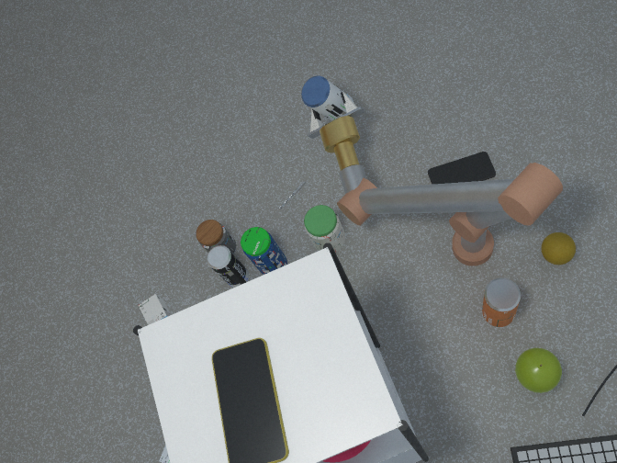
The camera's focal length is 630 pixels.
The can at <323, 97> from the phone at <249, 403>, distance (m)? Leave out the unit. -> 0.71
The point at <197, 367> from the jar at <214, 235>, distance (m)? Leave out the unit. -> 0.62
The point at <586, 277> from the point at <263, 175>, distance (m)? Leave out the unit. -> 0.76
